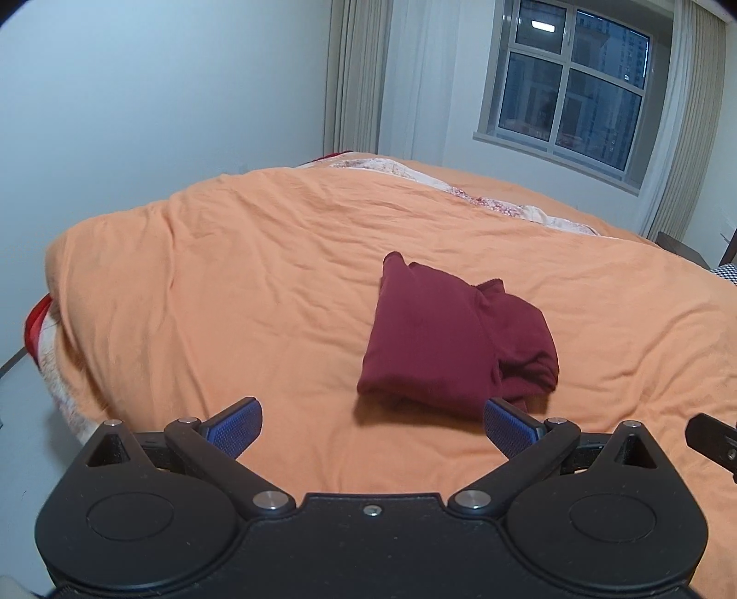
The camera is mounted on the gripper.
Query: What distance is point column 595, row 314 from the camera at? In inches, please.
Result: 21.8 inches
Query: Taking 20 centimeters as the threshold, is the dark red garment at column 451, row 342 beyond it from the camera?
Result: yes
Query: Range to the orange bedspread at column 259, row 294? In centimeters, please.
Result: 52.7 centimeters
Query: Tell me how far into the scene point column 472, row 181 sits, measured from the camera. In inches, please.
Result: 57.9 inches
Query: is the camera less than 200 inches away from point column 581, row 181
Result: yes
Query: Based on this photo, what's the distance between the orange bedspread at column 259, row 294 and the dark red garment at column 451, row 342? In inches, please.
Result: 12.0 inches
